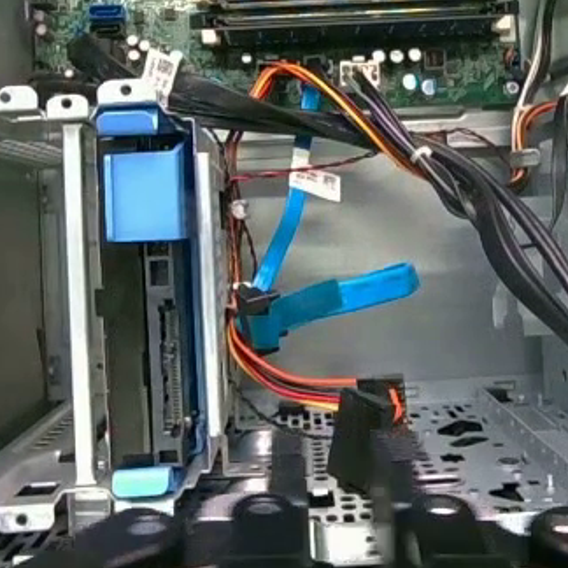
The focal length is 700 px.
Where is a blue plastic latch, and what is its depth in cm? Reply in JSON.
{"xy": [146, 482], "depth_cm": 19.8}
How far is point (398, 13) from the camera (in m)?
0.341
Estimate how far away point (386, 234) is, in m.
0.365
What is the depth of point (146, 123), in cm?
20.1
